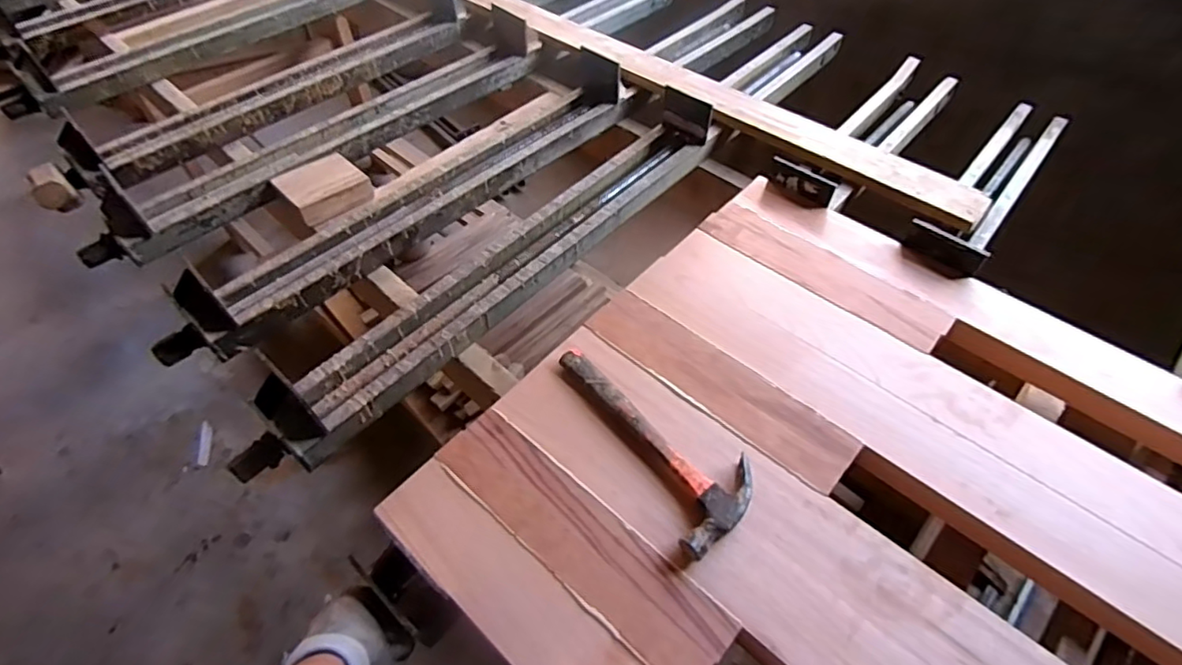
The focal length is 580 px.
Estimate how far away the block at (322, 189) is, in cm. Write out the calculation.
Opposite edges: (274, 216), (359, 168)
Real span ≈ 19.2 cm
Span in pixels = √((359 - 274)² + (216 - 168)²) = 98 px
Distance from the camera = focal length × real span / span in pixels = 580 × 19.2 / 98 = 113.6 cm
